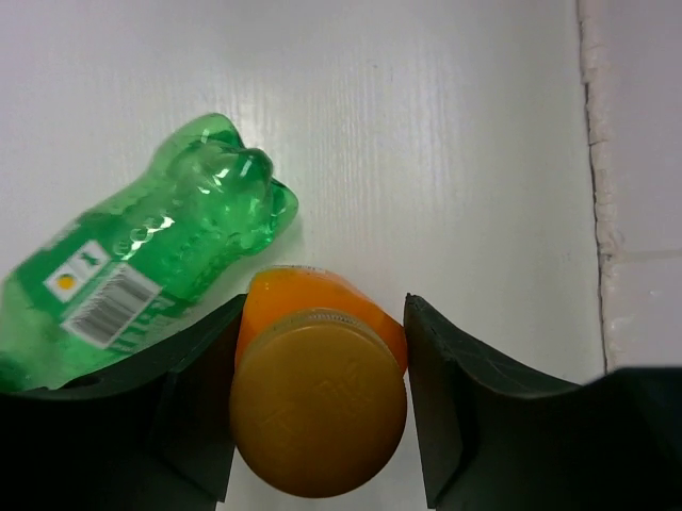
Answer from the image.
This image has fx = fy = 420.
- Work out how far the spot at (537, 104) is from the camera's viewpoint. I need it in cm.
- About 24cm.
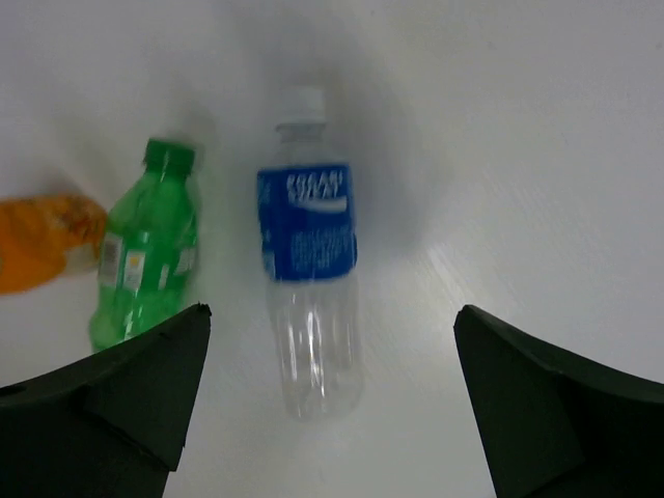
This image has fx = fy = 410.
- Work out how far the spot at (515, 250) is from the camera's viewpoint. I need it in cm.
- About 29cm.
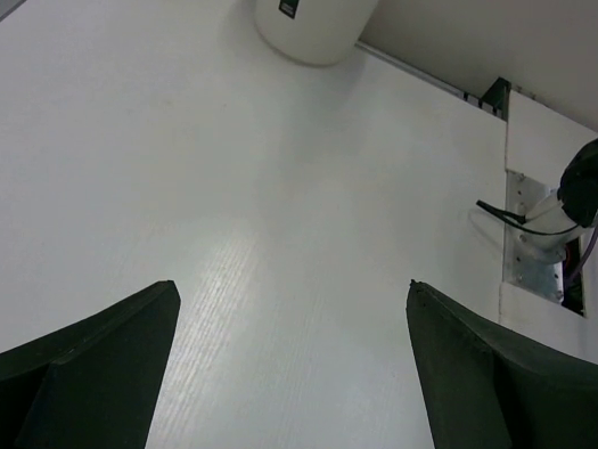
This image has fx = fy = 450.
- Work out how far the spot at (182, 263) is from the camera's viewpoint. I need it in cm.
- About 46cm.
